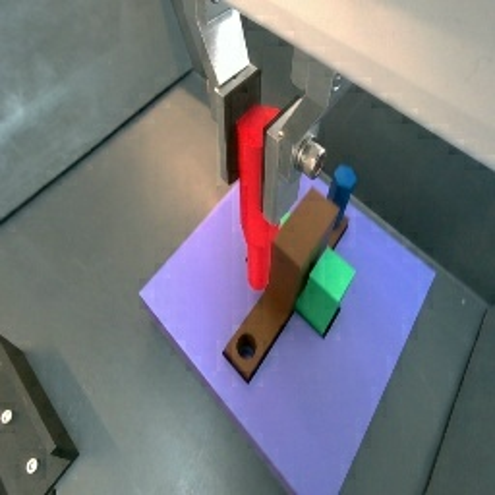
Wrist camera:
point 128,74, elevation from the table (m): 0.034
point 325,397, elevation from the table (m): 0.054
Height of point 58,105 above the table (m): 0.046
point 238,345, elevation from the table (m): 0.058
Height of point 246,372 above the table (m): 0.064
